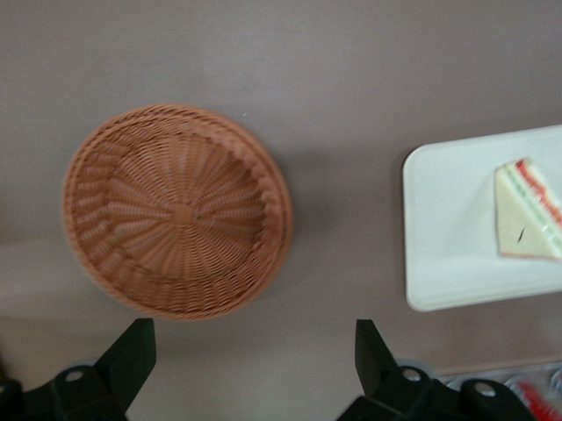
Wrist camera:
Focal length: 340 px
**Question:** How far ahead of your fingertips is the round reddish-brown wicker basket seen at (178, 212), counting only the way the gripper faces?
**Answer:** 31.9cm

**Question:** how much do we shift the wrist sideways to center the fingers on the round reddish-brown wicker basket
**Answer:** left: 13.3cm

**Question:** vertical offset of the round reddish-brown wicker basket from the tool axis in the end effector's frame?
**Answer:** up: 0.3cm

